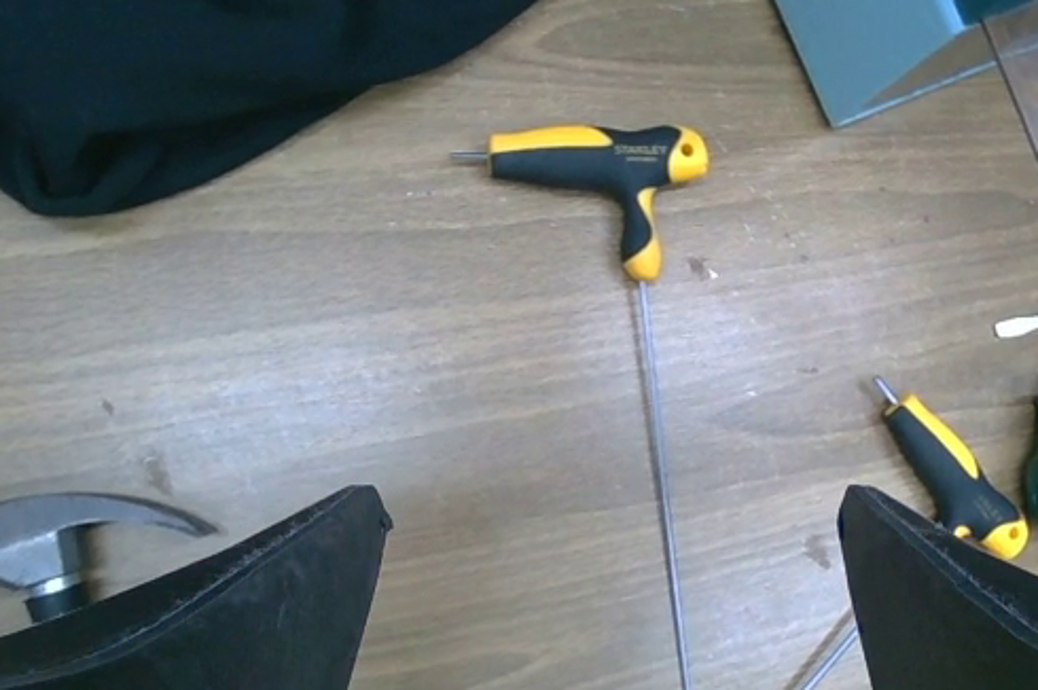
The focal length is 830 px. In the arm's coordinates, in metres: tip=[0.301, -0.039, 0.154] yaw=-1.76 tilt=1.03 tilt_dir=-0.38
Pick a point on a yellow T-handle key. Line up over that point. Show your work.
Yellow T-handle key: pixel (623, 166)
Where the gripper would land: (503, 506)
Gap right in the picture ~ 0.038 m
Gap up in the picture ~ 0.117 m
Picture right, in the arm's axes = (cos(yaw), sin(yaw)) = (cos(-1.76), sin(-1.76)) = (-0.188, -0.982)
Picture up, in the arm's axes = (-sin(yaw), cos(yaw)) = (0.982, -0.188)
Move = gap right * picture right + gap up * picture up = 0.038 * (-0.188, -0.982) + 0.117 * (0.982, -0.188) = (0.108, -0.059) m
Target = tip + move = (0.301, -0.039) + (0.108, -0.059) = (0.409, -0.098) m
Distance to move = sqrt(0.108**2 + (-0.059)**2) = 0.123 m
Lined up before the move (within 0.02 m)? 0.123 >= 0.02, so no
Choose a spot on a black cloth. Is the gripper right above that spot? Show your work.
Black cloth: pixel (157, 28)
Where the gripper would land: (503, 506)
Gap right in the picture ~ -0.104 m
Gap up in the picture ~ 0.132 m
Picture right, in the arm's axes = (cos(yaw), sin(yaw)) = (cos(-1.76), sin(-1.76)) = (-0.188, -0.982)
Picture up, in the arm's axes = (-sin(yaw), cos(yaw)) = (0.982, -0.188)
Move = gap right * picture right + gap up * picture up = -0.104 * (-0.188, -0.982) + 0.132 * (0.982, -0.188) = (0.149, 0.077) m
Target = tip + move = (0.301, -0.039) + (0.149, 0.077) = (0.450, 0.038) m
Distance to move = sqrt(0.149**2 + 0.077**2) = 0.168 m
Lined up (within 0.02 m)? 0.168 >= 0.02, so no
